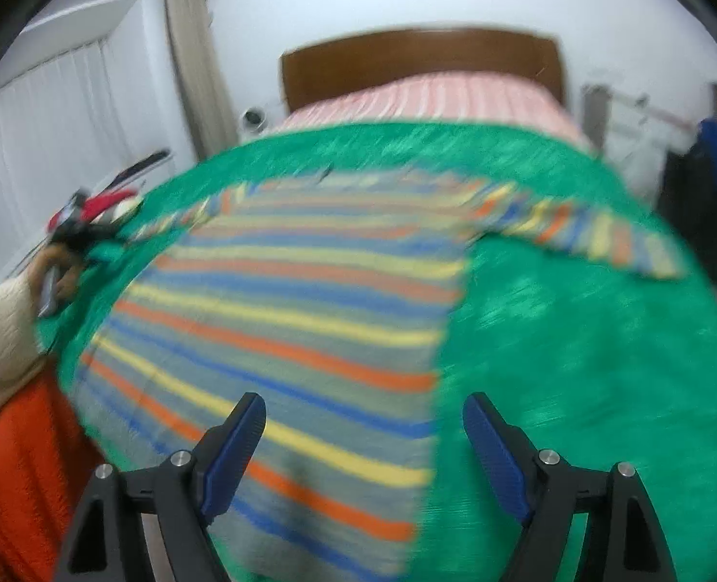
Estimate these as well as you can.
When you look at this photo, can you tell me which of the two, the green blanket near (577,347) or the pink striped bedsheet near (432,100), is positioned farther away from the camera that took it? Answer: pink striped bedsheet
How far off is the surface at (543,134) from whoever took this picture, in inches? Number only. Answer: 29.0
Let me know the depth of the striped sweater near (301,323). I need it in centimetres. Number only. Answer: 21.8
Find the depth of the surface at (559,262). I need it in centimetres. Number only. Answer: 23.6
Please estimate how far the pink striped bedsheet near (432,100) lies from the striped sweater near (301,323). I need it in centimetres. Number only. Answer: 149.8
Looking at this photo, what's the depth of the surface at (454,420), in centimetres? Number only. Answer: 14.5
